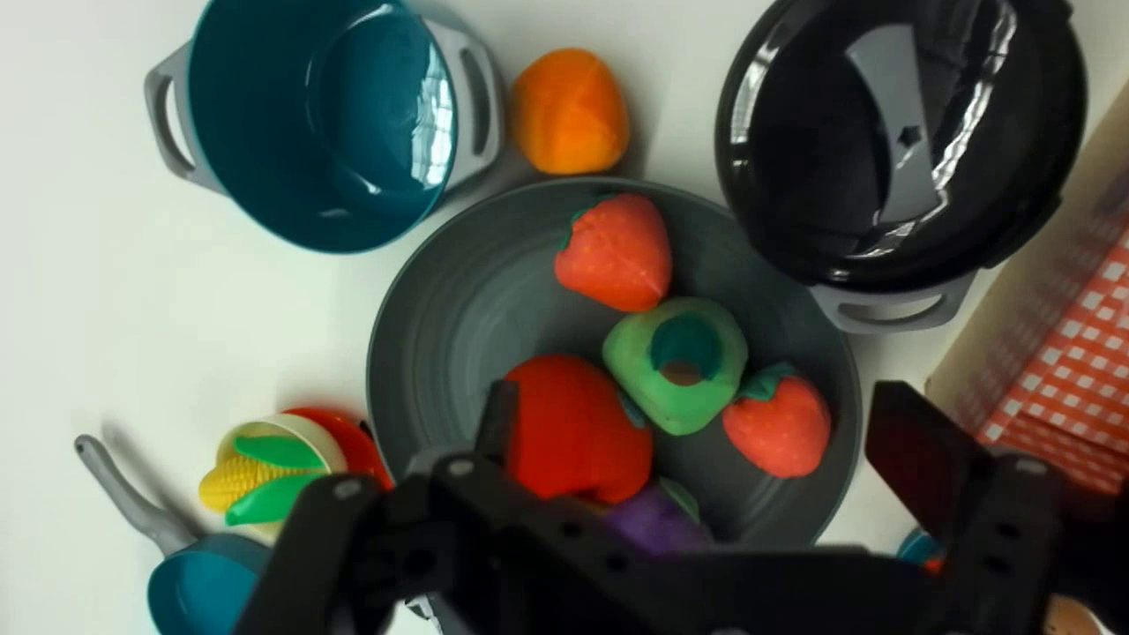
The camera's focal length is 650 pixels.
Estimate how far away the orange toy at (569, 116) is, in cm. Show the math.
True span ≈ 5.4 cm
Edge pixels: (565, 49), (574, 174)
Apparent span = √((574 - 565)² + (174 - 49)²) = 125 px
Distance from the camera = focal length · true span / apparent span = 650 · 5.4 / 125 = 28.1 cm
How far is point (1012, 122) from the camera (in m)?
0.20
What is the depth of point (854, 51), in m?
0.20
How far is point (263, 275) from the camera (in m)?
0.38
